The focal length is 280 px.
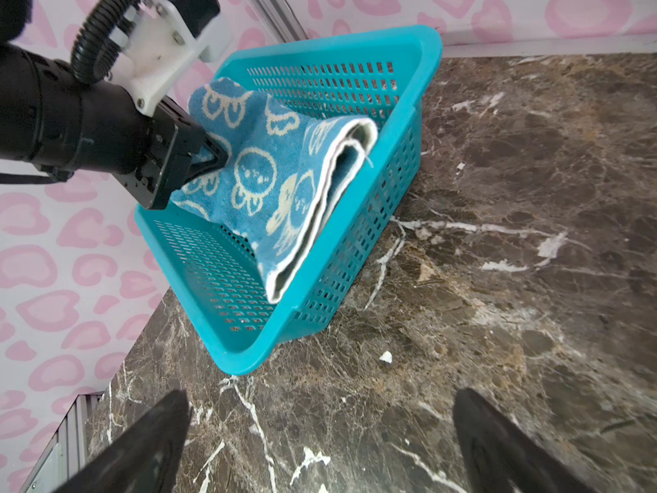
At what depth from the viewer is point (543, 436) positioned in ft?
0.551

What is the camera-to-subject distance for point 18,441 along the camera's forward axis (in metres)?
0.465

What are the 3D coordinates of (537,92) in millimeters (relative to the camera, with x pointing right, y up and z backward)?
(181, 125, -245)

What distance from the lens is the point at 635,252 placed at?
0.176 meters

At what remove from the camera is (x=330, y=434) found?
234 millimetres

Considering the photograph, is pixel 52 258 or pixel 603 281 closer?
pixel 603 281

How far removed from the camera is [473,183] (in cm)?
24.6

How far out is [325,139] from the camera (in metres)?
0.188

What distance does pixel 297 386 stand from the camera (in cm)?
26.7

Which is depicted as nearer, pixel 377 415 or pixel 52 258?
pixel 377 415

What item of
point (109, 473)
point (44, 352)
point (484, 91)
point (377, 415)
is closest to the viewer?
point (109, 473)

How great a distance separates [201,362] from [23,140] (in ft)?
0.949

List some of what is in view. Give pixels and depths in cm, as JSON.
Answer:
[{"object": "teal basket", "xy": [419, 42], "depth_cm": 19.1}, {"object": "blue towel", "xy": [269, 171], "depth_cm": 27.6}]

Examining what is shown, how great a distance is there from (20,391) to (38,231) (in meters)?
0.269

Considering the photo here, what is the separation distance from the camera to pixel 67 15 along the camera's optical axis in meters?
0.327

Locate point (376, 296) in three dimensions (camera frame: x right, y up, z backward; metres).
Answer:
(0.044, -0.044, -0.257)

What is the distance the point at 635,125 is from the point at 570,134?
34mm

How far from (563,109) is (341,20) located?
1.072ft
